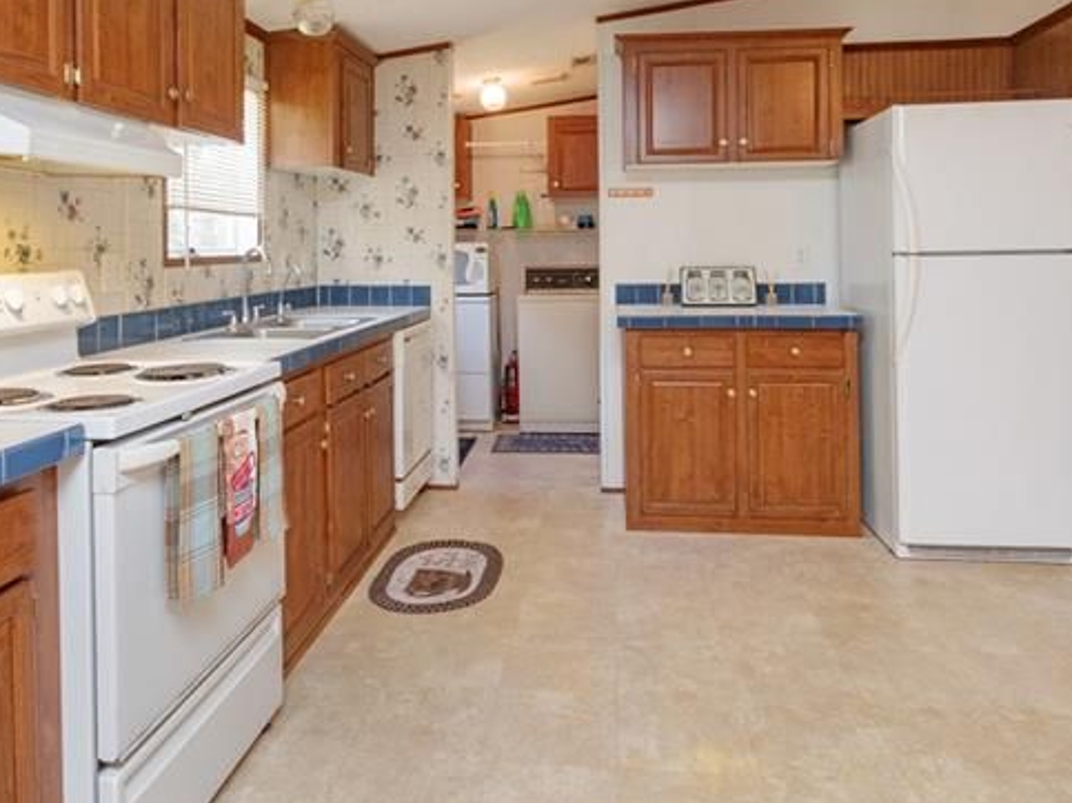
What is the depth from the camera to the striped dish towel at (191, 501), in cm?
169.1
